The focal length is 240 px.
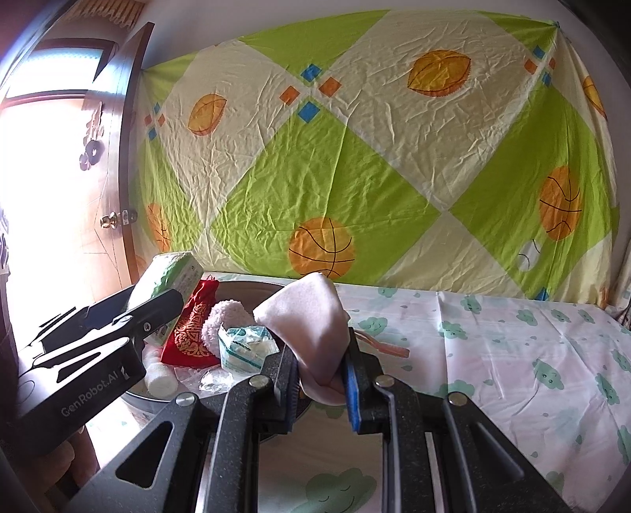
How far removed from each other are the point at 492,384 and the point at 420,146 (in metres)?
0.394

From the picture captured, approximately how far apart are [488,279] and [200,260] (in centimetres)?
73.5

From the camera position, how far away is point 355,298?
1.524 feet

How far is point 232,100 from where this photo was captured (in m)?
0.456

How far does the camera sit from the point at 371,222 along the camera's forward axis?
45.1 cm

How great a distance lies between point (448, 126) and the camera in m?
0.340

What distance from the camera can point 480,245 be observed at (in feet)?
1.339

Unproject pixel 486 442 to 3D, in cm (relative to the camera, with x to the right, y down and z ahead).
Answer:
(4.9, 5.0, 4.4)

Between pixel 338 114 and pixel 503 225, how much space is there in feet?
1.298

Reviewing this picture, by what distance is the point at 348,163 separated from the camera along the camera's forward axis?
425 millimetres

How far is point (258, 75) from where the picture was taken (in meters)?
0.417

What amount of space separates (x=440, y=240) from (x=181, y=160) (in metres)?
0.688

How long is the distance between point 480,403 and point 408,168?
1.270ft

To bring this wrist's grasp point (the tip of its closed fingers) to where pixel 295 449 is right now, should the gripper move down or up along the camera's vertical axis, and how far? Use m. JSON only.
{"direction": "down", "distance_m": 0.110}

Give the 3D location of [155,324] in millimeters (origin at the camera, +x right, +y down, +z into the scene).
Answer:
(-93, 30, 114)

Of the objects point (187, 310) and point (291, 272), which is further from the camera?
point (291, 272)

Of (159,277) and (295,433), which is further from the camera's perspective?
(295,433)

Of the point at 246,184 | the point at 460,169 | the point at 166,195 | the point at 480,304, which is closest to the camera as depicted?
the point at 460,169

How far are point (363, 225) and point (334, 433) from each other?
37.1 centimetres

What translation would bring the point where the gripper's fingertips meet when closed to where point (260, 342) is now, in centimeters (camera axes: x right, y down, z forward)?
(-4.5, 1.7, 4.5)

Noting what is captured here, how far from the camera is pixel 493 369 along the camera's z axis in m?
0.220

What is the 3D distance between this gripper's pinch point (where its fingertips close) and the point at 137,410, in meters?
0.165

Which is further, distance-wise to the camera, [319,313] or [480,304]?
[480,304]

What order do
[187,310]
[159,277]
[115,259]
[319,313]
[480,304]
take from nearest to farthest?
[319,313] < [159,277] < [187,310] < [480,304] < [115,259]

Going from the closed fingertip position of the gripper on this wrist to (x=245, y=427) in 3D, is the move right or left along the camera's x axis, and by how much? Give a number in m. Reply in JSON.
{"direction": "left", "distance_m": 0.021}

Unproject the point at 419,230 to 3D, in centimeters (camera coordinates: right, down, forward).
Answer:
(19.5, -7.9, 43.2)

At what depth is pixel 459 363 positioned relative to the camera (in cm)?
24.5
